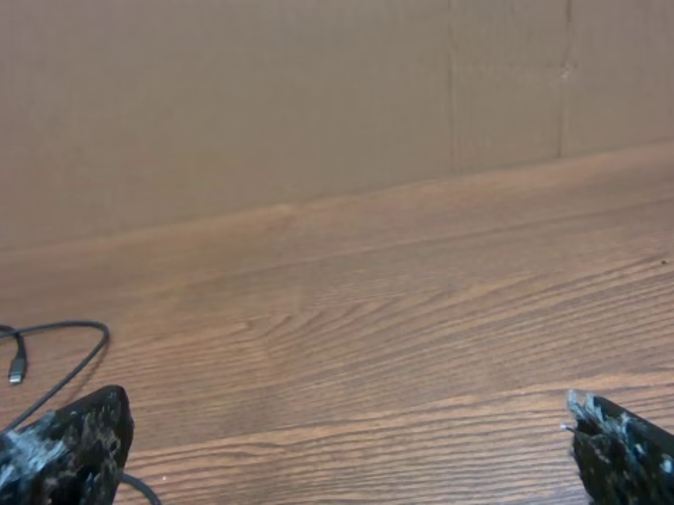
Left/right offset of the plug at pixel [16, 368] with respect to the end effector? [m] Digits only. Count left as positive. +0.299
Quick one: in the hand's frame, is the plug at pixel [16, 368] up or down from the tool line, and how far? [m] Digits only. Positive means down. +0.191
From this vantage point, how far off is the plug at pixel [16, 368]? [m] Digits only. 0.393
